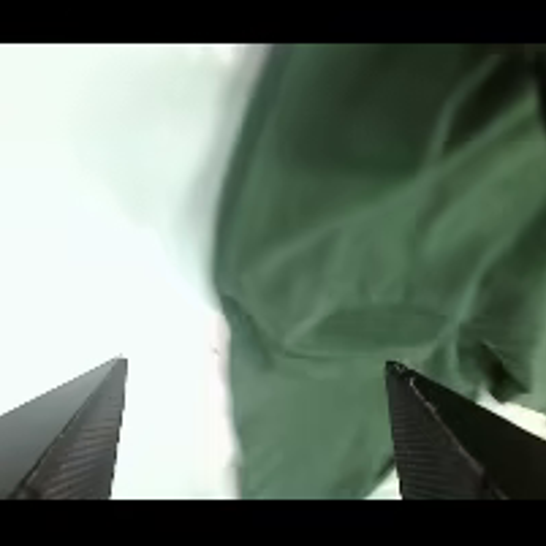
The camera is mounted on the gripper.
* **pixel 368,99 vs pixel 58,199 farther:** Pixel 368,99.
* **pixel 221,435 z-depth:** 28.6 centimetres.
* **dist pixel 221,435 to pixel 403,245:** 11.5 centimetres.
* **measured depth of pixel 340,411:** 34.2 centimetres.
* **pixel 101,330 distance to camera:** 21.4 centimetres.
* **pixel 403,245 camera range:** 28.3 centimetres.
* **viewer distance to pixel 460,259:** 31.5 centimetres.
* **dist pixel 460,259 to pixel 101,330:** 18.0 centimetres.
